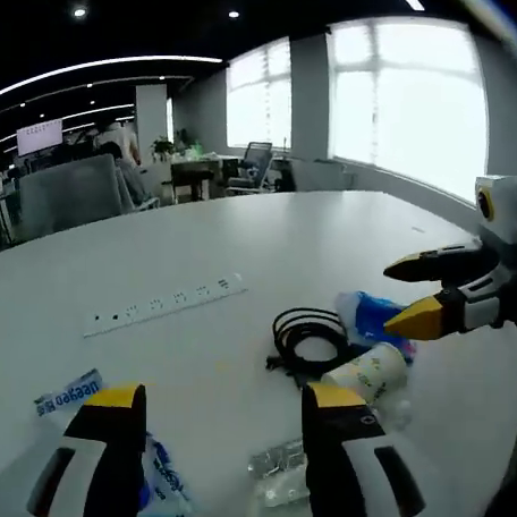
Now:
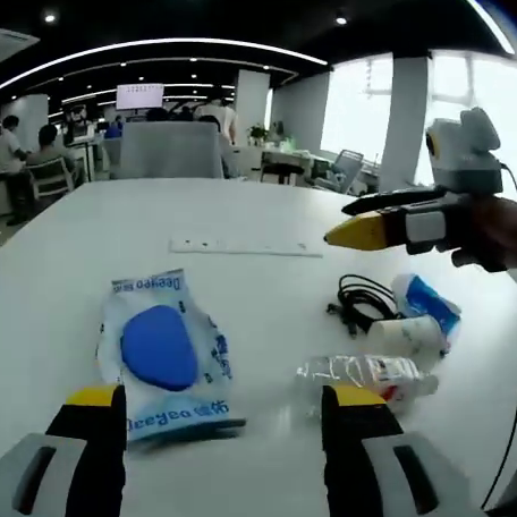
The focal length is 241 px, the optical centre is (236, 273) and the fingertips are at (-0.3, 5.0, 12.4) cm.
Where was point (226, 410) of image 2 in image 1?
out of view
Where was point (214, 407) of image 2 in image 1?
out of view
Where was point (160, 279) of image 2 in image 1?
[76, 389]
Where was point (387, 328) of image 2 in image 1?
[339, 380]
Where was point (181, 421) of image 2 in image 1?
out of view
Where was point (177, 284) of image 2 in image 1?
[95, 387]
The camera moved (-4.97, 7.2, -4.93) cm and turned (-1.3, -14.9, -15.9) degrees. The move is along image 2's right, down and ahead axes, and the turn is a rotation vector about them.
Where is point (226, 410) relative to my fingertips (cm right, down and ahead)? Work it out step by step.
Match in image 1: out of view, so can't triangulate
Estimated depth ≈ 18.5 cm
Right of the camera ≈ -0.9 cm
Down from the camera ≈ 11.9 cm
From the fingertips = (right, down, depth) - fingertips = (-0.9, 11.9, 18.5) - (-0.3, 5.0, 12.4) = (-0.6, 6.9, 6.1) cm
Between the fingers? no
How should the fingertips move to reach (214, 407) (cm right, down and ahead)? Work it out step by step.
Match in image 1: out of view, so can't triangulate
Estimated depth ≈ 18.6 cm
Right of the camera ≈ -1.9 cm
Down from the camera ≈ 11.6 cm
From the fingertips = (right, down, depth) - fingertips = (-1.9, 11.6, 18.6) - (-0.3, 5.0, 12.4) = (-1.6, 6.6, 6.2) cm
Between the fingers? no
